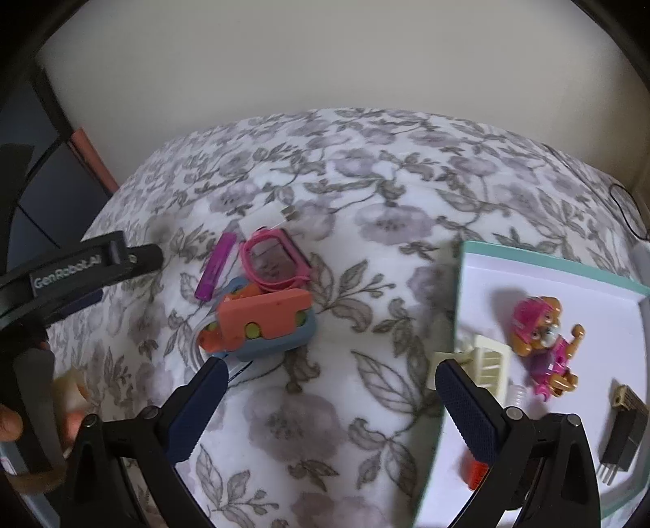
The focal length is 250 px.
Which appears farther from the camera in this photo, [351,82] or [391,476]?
[351,82]

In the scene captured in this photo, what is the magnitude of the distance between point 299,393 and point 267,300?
0.071 meters

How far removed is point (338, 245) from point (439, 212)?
0.348ft

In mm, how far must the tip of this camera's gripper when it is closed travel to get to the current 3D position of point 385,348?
59

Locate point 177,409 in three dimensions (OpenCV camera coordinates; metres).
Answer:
(-0.051, 0.041, 0.065)

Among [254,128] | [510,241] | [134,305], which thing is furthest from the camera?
[254,128]

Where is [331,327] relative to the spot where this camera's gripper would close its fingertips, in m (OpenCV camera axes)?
(0.000, -0.005, 0.059)

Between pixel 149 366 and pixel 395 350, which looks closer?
pixel 395 350

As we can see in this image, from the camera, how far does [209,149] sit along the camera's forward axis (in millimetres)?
423

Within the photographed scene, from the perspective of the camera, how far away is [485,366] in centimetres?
12.0

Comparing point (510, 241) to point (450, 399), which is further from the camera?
point (510, 241)

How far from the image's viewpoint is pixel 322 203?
25.6 centimetres

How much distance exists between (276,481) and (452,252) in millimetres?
231

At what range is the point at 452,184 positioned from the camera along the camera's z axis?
0.776 ft

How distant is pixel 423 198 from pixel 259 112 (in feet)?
1.531

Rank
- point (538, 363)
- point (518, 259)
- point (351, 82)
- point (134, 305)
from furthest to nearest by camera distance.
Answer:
point (351, 82) > point (134, 305) > point (518, 259) > point (538, 363)

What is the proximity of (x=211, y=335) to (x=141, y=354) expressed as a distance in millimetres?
119

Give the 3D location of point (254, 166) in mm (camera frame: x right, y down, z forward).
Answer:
(-112, -178, 330)

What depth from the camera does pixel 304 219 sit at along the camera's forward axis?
0.250m

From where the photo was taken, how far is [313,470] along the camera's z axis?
0.450ft

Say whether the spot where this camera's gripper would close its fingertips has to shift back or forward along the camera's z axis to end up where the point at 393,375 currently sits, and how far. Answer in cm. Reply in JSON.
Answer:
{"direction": "forward", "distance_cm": 3.2}

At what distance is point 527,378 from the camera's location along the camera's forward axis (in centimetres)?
13.2

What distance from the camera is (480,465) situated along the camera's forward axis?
0.340ft

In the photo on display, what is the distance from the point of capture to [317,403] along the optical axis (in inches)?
6.37

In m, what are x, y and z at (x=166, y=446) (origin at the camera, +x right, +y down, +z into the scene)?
(-0.050, 0.049, 0.052)

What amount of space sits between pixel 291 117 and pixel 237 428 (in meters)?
0.508

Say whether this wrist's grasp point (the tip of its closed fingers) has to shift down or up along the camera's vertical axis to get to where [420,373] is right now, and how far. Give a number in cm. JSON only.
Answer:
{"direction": "down", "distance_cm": 2.4}
